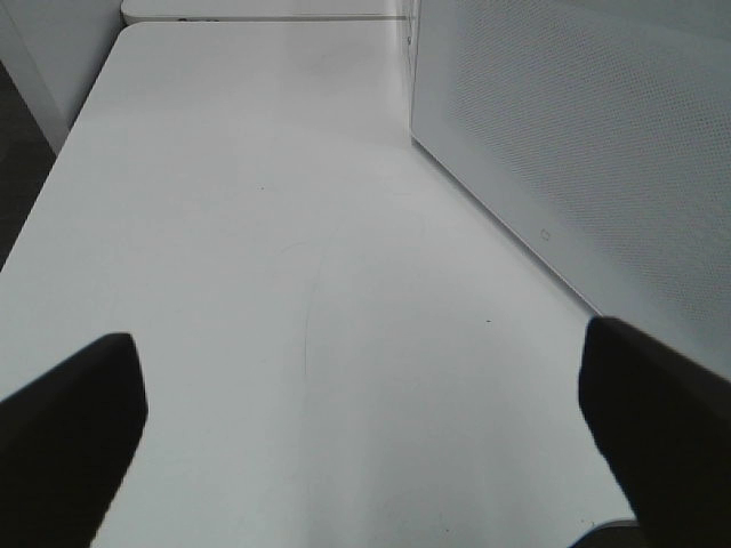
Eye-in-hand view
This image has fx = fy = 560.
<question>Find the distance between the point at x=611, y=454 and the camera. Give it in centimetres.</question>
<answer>The camera is 11.2 centimetres from the point at x=611, y=454.</answer>
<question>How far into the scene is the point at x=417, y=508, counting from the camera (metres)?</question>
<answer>0.342 metres, roughly.</answer>
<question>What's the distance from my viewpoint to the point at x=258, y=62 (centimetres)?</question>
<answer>Maybe 64.6 centimetres.</answer>
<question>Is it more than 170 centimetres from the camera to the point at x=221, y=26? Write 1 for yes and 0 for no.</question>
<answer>0</answer>
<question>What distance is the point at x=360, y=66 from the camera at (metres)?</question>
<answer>Around 0.640 metres.</answer>
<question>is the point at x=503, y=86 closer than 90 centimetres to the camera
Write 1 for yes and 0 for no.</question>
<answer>1</answer>
